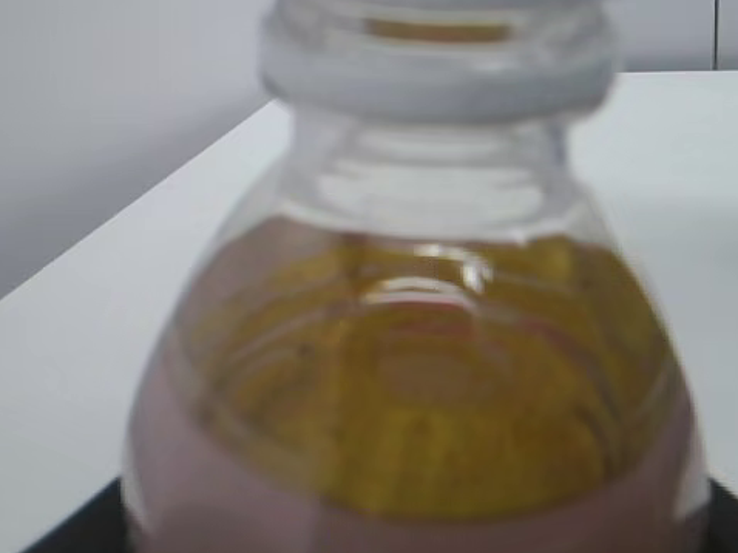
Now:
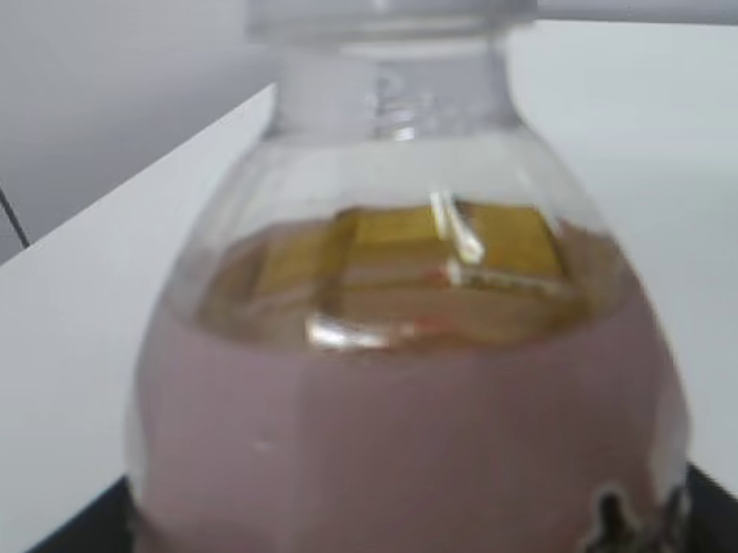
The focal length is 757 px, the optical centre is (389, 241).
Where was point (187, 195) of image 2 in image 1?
[124, 265]
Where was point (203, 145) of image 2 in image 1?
[140, 213]
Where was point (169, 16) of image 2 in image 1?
[101, 86]
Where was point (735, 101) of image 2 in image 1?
[654, 141]
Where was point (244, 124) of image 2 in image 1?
[182, 189]
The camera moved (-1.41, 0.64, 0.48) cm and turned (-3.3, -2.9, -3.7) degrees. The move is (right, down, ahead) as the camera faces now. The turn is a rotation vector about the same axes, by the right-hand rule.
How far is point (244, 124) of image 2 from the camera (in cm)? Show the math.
Match in image 1: (182, 189)
Lens distortion: small
Without the rotation = (182, 189) rotated by (3.3, 2.9, 3.7) degrees = (227, 134)
Parallax in x = 227 - 244 = -17 px
Pixels from centre = 227 - 389 = -162 px
Depth = (focal length * move right - pixels from centre * move ahead) / parallax = (757 * (-1.41) - (-162) * 0.48) / (-17) = (-1067.37 - (-77.76)) / (-17) = -989.61 / (-17) = 58.2 cm
